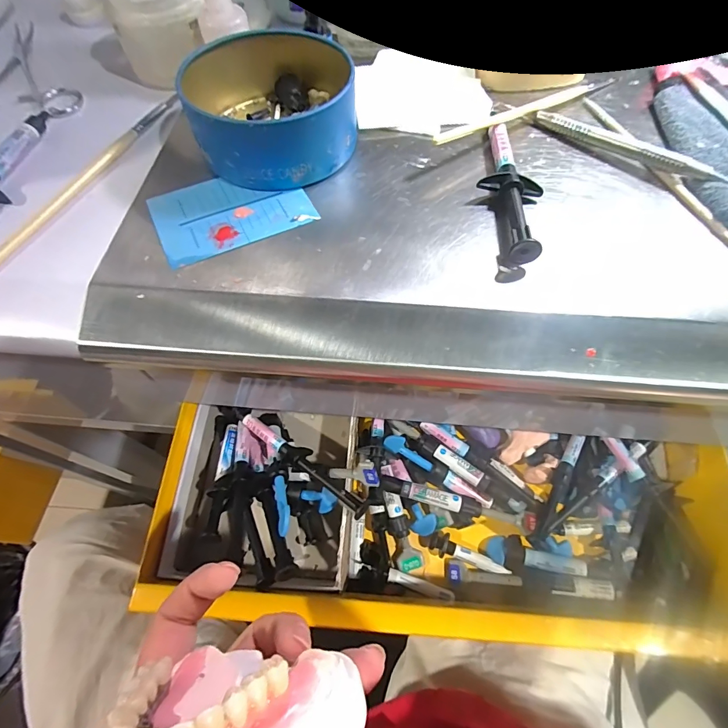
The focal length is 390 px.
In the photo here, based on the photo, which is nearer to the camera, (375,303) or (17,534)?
(375,303)

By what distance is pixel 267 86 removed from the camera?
26.4cm

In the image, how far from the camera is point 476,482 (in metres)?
0.298

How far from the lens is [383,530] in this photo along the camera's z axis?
305 millimetres

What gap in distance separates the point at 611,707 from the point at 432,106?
1.533ft

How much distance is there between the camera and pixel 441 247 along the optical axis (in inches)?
8.01

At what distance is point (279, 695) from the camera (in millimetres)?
117

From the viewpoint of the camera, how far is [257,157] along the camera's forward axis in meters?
0.205

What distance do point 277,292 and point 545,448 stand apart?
0.262 meters

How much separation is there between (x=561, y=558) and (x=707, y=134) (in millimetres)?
292

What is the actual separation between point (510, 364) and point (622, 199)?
131 millimetres

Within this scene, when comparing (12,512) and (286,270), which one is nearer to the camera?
(286,270)

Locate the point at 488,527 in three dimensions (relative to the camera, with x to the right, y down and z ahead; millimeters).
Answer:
(101, 133, 315)

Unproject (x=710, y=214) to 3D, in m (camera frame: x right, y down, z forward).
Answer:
(0.185, -0.080, 0.208)

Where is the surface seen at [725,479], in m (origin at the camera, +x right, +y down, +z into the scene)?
(0.258, 0.082, 0.277)

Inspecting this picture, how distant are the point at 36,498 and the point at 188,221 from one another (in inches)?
25.00

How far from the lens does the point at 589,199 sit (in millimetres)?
223

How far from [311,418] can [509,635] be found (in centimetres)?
21.1

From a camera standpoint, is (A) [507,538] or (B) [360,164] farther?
(A) [507,538]

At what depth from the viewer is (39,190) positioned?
0.776ft

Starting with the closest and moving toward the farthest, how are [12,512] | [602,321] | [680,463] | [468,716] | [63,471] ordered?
[602,321] → [468,716] → [680,463] → [12,512] → [63,471]

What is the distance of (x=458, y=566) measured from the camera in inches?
11.82

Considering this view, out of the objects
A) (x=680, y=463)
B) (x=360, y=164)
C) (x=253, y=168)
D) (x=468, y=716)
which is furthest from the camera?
(x=680, y=463)
